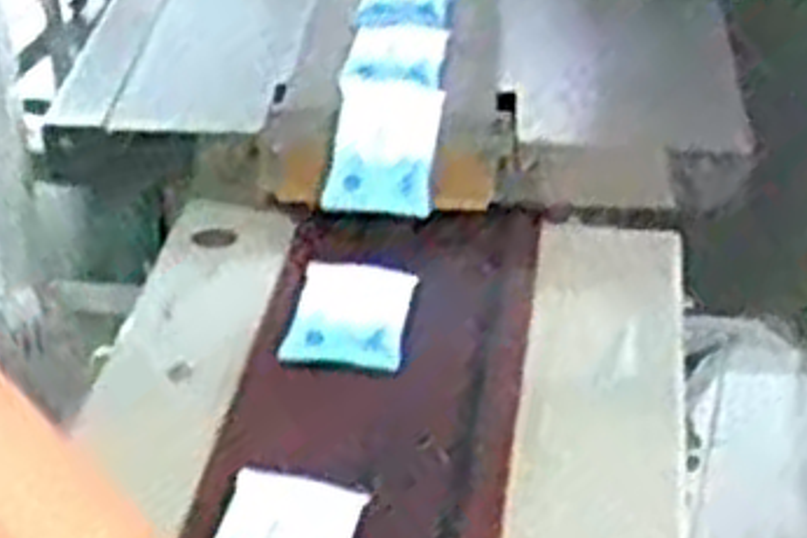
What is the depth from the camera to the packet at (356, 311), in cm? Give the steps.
Edge pixels: (277, 358), (417, 277)
Real span across the line of sight ≈ 13.1 cm
Span in pixels = √((417 − 277)² + (358 − 277)²) = 162 px
Focal length ≈ 1620 px
Distance from the camera = focal length × real span ÷ span in pixels = 1620 × 13.1 ÷ 162 = 131.0 cm
